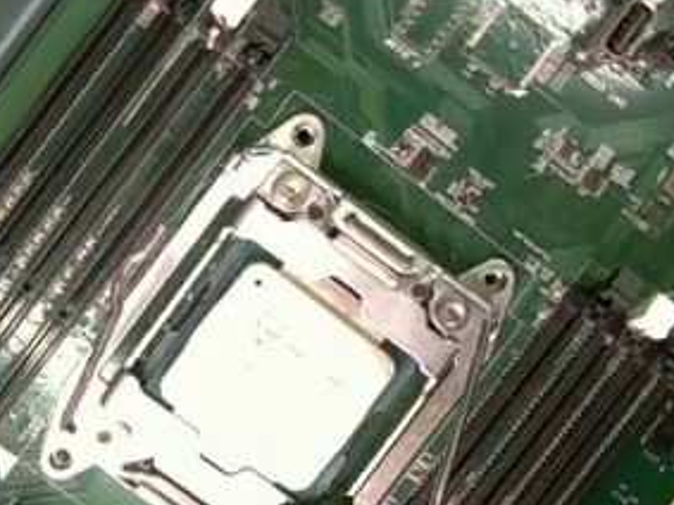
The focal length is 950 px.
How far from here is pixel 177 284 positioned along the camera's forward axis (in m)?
0.21

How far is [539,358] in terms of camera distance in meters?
0.22

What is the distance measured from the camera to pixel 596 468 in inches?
8.85

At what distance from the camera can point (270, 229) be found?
0.21 meters

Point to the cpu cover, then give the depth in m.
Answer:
[353,232], 0.213 m

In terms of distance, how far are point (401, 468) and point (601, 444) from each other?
4.7cm

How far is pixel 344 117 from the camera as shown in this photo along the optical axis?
0.714ft

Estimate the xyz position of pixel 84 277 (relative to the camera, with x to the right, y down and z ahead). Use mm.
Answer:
(-58, 6, 211)

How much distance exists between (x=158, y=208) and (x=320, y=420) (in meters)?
0.06

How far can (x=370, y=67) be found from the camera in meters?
0.22

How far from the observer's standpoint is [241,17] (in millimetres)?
199

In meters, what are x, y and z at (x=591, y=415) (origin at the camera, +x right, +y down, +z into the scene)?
(0.059, 0.038, 0.225)

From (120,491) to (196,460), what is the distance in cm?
2.1

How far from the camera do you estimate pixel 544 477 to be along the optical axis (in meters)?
0.23

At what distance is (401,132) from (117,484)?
0.10 m
